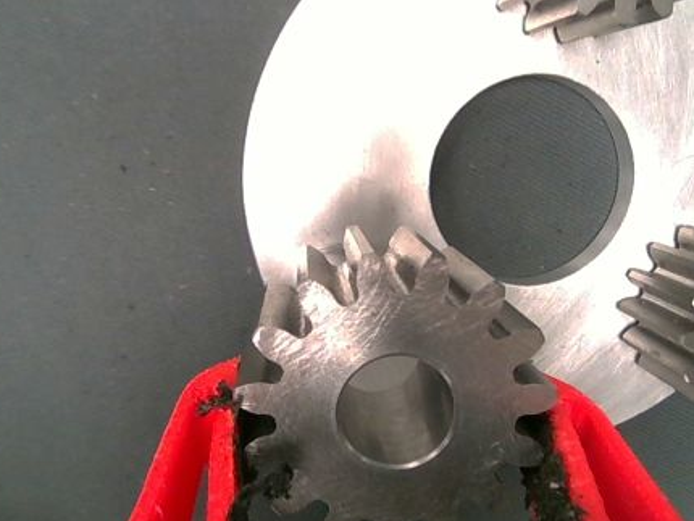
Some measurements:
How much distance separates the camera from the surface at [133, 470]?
16.7 cm
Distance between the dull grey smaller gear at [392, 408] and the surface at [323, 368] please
1.8 cm
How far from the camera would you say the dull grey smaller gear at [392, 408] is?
9.2 cm
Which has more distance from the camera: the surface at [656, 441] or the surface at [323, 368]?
The surface at [656, 441]
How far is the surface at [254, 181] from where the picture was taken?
14.9 cm
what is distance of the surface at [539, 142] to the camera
16.0 cm
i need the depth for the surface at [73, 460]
16.5 cm
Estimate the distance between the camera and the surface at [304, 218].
15.1 cm
